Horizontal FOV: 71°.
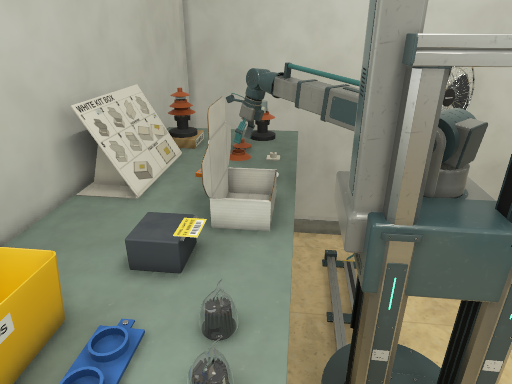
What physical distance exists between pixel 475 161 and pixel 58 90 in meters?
2.190

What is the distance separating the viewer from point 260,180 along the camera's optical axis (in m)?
1.056

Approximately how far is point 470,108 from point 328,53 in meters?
0.862

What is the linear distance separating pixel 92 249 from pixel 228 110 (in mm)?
1546

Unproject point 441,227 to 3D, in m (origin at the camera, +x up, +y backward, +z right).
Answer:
(-0.068, -0.691, 0.355)

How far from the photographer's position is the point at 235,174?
1057 millimetres

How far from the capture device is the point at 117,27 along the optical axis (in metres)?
1.308

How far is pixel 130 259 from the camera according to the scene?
724 millimetres

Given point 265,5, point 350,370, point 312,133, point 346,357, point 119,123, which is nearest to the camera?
point 350,370

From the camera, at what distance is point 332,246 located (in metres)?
2.321

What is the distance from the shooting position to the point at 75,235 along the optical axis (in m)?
0.862

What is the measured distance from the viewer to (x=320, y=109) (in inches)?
40.64

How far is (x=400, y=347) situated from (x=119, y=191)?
3.596 ft

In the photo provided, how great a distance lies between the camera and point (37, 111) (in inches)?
36.56

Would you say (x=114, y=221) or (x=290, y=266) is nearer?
(x=290, y=266)

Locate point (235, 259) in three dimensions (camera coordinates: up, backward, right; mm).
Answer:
(-145, -773, -44)

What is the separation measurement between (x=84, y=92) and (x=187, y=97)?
1.077m

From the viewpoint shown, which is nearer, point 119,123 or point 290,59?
point 119,123

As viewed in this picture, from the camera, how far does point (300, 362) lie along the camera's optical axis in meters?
1.510

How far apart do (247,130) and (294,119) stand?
86.5cm

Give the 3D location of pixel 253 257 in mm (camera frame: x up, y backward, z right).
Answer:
(-141, -779, -5)

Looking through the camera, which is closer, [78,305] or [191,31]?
[78,305]

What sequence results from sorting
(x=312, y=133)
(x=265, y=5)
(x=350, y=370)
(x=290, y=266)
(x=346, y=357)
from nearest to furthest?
(x=290, y=266) → (x=350, y=370) → (x=346, y=357) → (x=265, y=5) → (x=312, y=133)
